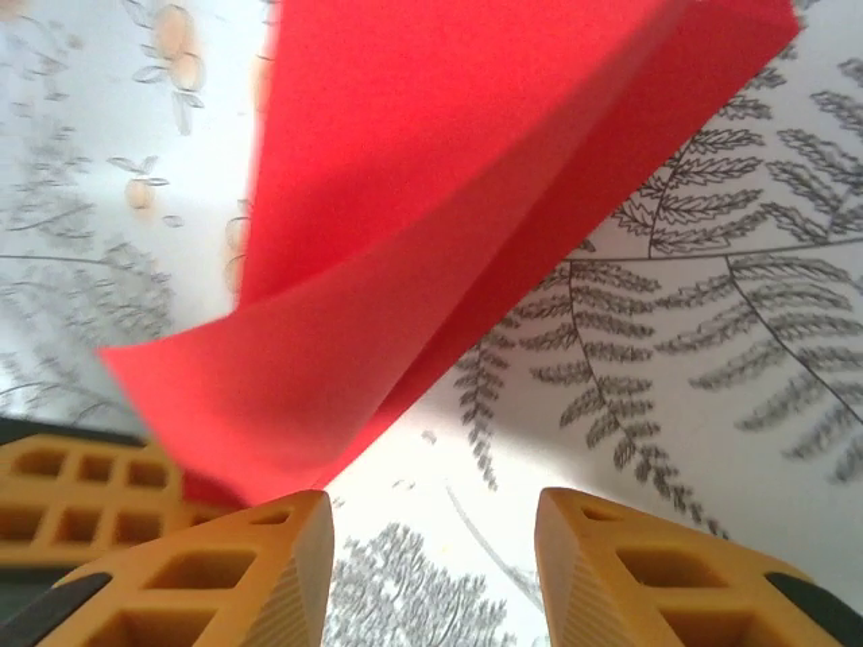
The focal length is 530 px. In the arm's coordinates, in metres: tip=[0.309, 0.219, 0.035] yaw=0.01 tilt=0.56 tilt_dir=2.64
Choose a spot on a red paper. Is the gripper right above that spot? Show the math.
Red paper: pixel (453, 140)
Spot straight below the gripper: (483, 468)
Offset right in the image: about -0.002 m
Offset up in the image: about 0.064 m
Image right, in the arm's axes = (cos(yaw), sin(yaw)) = (cos(0.01), sin(0.01)) = (1.000, 0.010)
Image up, in the arm's axes = (-sin(yaw), cos(yaw)) = (-0.010, 1.000)
Move = offset right * image right + offset up * image up = -0.002 * (1.000, 0.010) + 0.064 * (-0.010, 1.000) = (-0.003, 0.064) m
Goal = tip + move = (0.309, 0.219) + (-0.003, 0.064) = (0.306, 0.283) m
Length of the move = sqrt((-0.003)^2 + 0.064^2) = 0.064 m
Lined up (within 0.02 m)? 0.064 >= 0.02, so no
